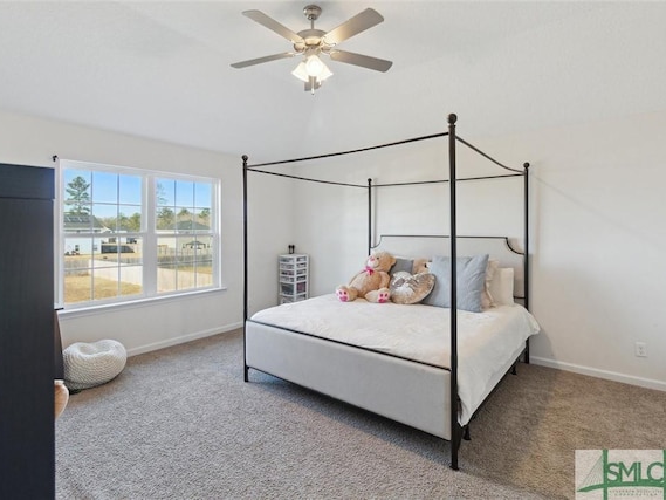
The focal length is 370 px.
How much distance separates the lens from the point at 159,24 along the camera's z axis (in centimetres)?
255

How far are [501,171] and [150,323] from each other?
153 inches

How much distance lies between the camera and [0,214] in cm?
51

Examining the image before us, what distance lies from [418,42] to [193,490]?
10.5 ft

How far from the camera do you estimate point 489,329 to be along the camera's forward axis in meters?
2.67

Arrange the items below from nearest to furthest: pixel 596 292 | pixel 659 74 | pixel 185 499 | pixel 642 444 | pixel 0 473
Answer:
pixel 0 473, pixel 185 499, pixel 642 444, pixel 659 74, pixel 596 292

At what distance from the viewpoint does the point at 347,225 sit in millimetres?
4829

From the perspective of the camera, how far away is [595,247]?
131 inches

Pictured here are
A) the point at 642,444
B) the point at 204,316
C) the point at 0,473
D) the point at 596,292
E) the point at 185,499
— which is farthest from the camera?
the point at 204,316

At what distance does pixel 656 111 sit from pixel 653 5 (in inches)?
40.6

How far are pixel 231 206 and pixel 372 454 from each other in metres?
3.30

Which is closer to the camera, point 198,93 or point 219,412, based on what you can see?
point 219,412

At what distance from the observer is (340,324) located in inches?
108

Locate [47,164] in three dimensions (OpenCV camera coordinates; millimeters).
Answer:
(-2420, -723, 3083)

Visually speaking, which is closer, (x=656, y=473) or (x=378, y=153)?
(x=656, y=473)

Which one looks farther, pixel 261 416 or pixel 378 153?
pixel 378 153

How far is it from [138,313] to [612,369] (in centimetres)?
443

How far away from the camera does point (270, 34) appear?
107 inches

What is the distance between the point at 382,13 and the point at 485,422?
2.79m

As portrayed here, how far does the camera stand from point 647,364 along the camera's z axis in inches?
125

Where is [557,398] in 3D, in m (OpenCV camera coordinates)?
(1.70, 1.13, 2.91)

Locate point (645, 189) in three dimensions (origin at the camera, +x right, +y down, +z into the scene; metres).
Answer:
(2.52, -0.49, 3.11)

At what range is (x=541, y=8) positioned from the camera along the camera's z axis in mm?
2400
